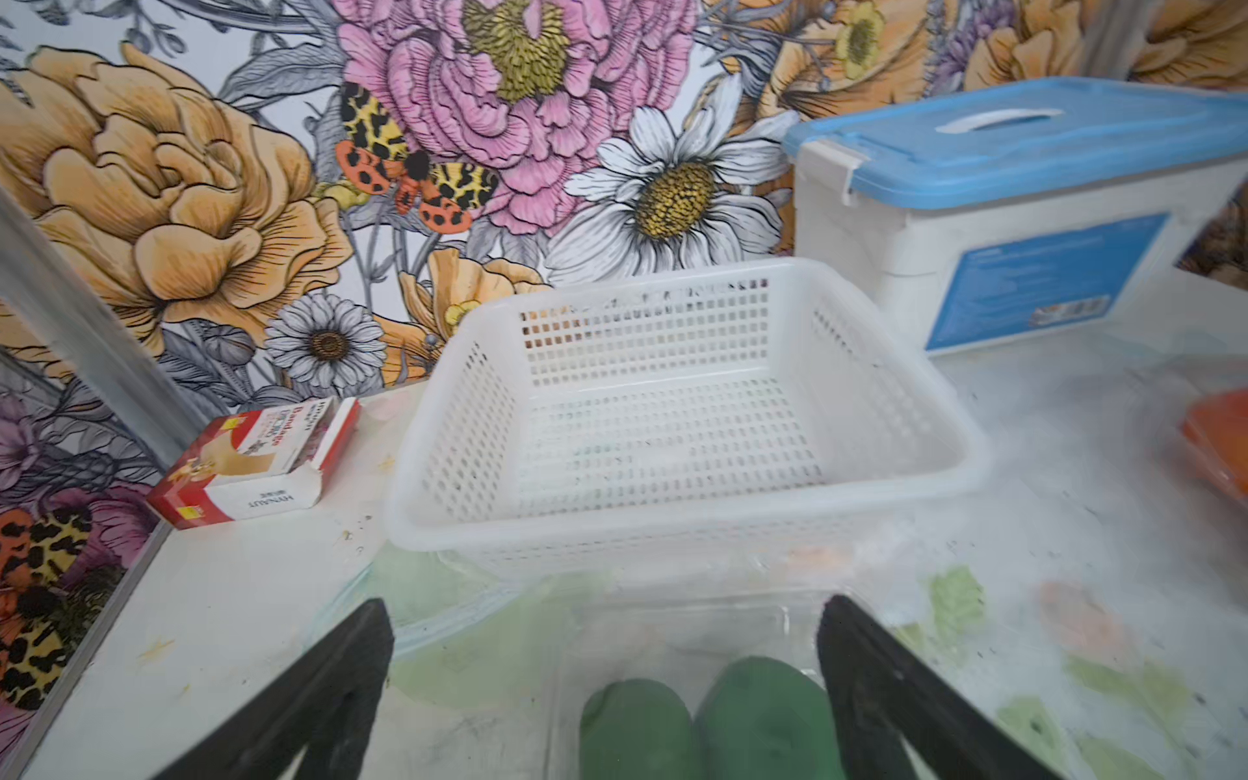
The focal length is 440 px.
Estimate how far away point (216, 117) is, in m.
0.40
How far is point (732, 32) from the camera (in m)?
0.46
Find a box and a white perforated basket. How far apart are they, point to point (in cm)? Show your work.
Box: pixel (257, 464), depth ≈ 40.8 cm
White perforated basket: pixel (665, 413), depth ≈ 43.9 cm
Gap across the image ≈ 38.6 cm
Depth gap = 43.9 − 40.8 = 3.1 cm
Straight-line distance = √(gap across the image² + depth gap²) = √(38.6² + 3.1²) = 38.7 cm
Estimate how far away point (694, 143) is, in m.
0.51
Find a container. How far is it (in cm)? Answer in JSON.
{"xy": [1003, 209], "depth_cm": 33.9}
